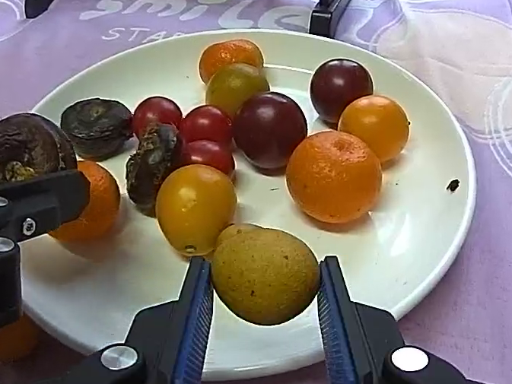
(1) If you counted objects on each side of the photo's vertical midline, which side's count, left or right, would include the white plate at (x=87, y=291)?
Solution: left
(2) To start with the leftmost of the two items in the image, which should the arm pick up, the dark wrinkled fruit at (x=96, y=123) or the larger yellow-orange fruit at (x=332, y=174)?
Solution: the dark wrinkled fruit
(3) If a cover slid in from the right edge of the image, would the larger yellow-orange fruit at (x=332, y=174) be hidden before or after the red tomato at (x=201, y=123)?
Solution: before
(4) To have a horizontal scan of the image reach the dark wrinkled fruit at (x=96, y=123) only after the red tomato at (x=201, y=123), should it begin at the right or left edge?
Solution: right
